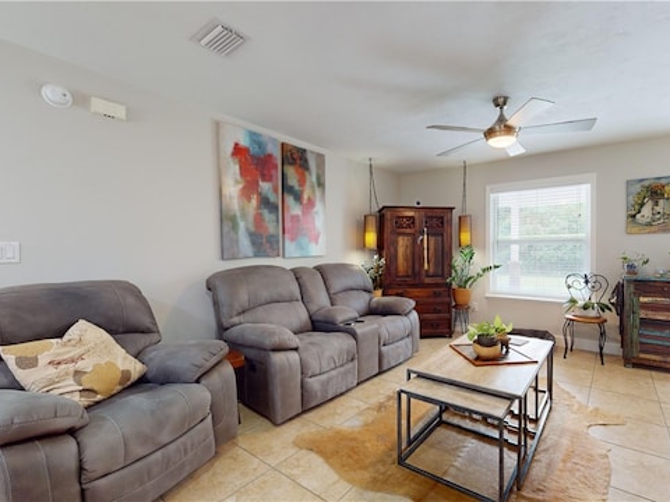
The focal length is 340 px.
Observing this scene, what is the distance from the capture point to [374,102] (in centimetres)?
272

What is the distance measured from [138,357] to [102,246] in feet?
2.89

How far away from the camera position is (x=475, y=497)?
1.57 metres

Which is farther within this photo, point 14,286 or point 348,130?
point 348,130

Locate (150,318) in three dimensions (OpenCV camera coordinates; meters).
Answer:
(-1.20, 0.45, 2.43)

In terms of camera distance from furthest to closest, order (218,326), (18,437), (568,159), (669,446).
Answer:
(568,159), (218,326), (669,446), (18,437)

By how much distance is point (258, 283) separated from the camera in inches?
123

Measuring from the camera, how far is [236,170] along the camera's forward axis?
10.8 ft

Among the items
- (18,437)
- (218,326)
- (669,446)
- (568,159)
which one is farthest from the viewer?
(568,159)

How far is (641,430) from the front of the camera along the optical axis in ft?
6.59

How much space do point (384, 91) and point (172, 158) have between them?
178 centimetres

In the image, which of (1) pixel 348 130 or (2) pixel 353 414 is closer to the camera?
(2) pixel 353 414

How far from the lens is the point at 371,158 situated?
4496mm

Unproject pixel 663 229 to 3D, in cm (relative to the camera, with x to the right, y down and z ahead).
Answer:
(351, -23, 313)

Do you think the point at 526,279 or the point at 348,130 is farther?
the point at 526,279

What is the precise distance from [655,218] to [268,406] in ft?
13.9

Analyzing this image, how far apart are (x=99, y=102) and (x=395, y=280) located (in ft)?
11.1

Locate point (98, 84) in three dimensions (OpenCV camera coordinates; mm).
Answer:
(-1579, -1139, 2533)

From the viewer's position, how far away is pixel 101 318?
2.20 metres

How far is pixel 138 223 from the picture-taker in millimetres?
2727

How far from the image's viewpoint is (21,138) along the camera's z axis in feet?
7.48

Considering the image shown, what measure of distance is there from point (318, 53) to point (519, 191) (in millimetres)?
3357

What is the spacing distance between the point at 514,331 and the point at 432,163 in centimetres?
253
